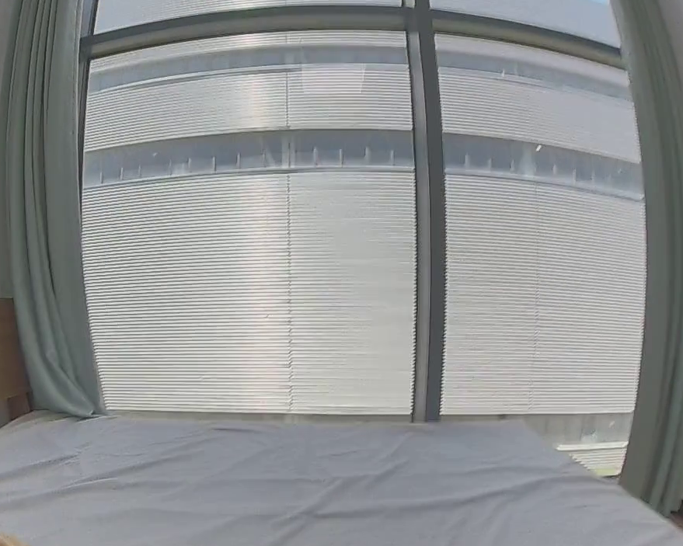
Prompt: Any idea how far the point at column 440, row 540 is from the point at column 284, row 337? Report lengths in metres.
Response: 1.018 metres.

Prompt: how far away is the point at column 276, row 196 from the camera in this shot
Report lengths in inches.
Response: 61.7 inches.

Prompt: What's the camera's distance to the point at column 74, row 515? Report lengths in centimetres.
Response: 58.9 centimetres.

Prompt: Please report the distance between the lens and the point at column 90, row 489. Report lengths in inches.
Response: 27.8 inches.

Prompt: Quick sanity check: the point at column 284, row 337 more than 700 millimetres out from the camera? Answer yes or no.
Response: Yes.

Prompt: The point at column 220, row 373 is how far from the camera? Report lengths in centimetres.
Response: 146.5 centimetres.

